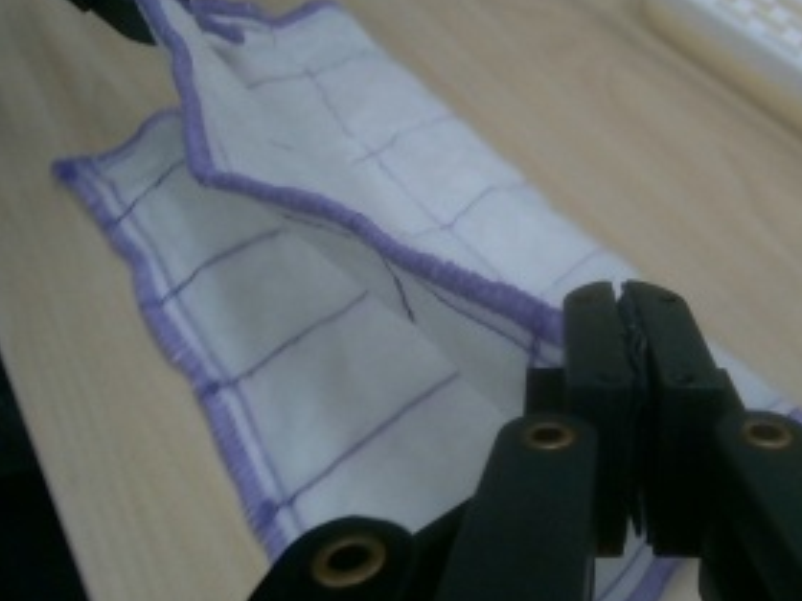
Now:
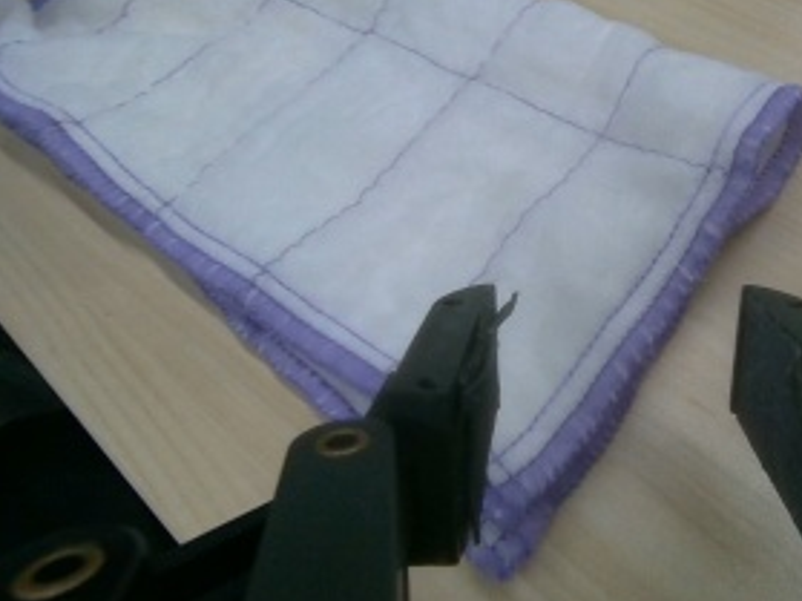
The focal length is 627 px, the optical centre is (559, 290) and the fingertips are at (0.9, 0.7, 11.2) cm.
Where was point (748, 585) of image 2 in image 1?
out of view
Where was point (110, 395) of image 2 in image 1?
[111, 545]
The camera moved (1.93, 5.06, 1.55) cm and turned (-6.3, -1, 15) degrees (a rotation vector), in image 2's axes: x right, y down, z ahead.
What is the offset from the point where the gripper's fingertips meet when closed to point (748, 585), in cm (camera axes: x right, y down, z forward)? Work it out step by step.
In image 1: out of view, so can't triangulate
Estimated depth ~ 12.2 cm
Right of the camera = (x - centre x) * depth / focal length = (748 - 559) * 12.2 / 627 = 3.7 cm
Down from the camera = (y - centre y) * depth / focal length = (585 - 290) * 12.2 / 627 = 5.7 cm
Offset = (right, down, depth) - fingertips = (3.7, 5.7, 12.2) - (0.9, 0.7, 11.2) = (2.8, 5.0, 1.0) cm
Between the fingers? no
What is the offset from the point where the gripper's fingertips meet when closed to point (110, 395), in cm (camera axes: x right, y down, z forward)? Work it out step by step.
In image 1: (111, 545)
Lens distortion: small
With the camera's turn undone = (111, 545) rotated by (6.3, 1, -15) degrees = (215, 564)
Disparity in y = 564 - 395 = 169 px
Pixels from centre = 564 - 290 = 274 px
Depth = (focal length * move down - pixels from centre * move ahead) / disparity = (627 * 5.06 - 274 * 1.55) / 169 = (3172.62 - 424.7) / 169 = 2747.92 / 169 = 16.3 cm
Right of the camera = (x - centre x) * depth / focal length = (110 - 559) * 16.3 / 627 = -11.7 cm
Down from the camera = (y - centre y) * depth / focal length = (395 - 290) * 16.3 / 627 = 2.7 cm
Offset = (right, down, depth) - fingertips = (-11.7, 2.7, 16.3) - (0.9, 0.7, 11.2) = (-12.6, 2.0, 5.1) cm
Between the fingers? no
